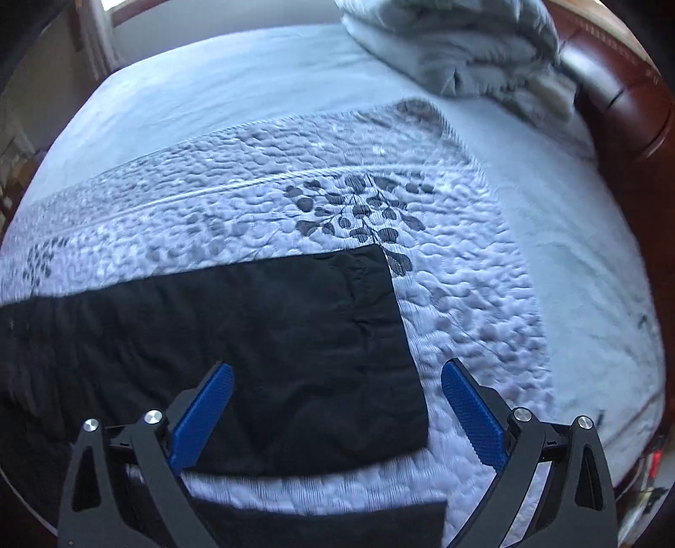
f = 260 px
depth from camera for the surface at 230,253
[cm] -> approximately 27.0 cm
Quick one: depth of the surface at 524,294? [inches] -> approximately 10.1 in
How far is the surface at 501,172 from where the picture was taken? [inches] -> approximately 13.4 in
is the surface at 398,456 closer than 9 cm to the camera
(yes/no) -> no
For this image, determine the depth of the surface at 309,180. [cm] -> approximately 31.3 cm
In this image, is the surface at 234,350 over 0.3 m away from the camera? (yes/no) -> no
